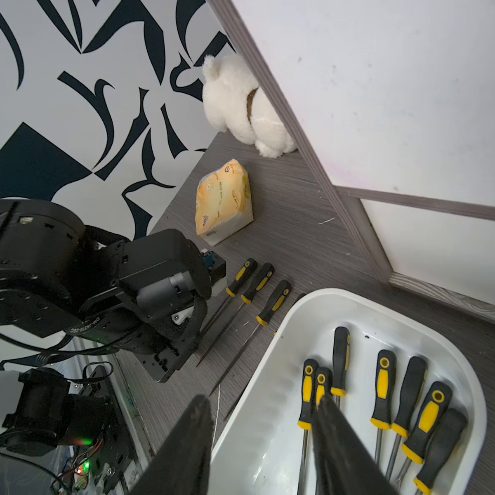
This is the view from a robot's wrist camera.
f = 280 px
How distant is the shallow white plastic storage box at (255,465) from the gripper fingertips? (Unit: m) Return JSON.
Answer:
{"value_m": 0.242}
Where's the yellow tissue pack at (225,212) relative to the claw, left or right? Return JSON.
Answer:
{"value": "left"}
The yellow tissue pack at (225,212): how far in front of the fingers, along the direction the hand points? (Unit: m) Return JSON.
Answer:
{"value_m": 0.373}
